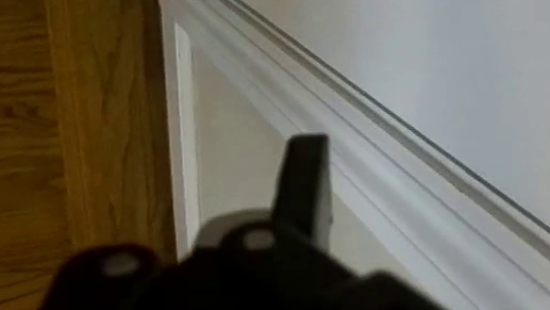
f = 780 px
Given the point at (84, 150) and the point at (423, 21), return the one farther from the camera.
The point at (84, 150) lies farther out.

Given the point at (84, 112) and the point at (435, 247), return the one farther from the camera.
The point at (84, 112) lies farther out.

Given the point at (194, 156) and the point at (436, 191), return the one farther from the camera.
The point at (194, 156) lies farther out.

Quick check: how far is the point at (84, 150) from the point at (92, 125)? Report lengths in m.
Somewhere around 0.042 m.

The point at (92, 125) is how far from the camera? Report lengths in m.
Depth: 1.238 m.

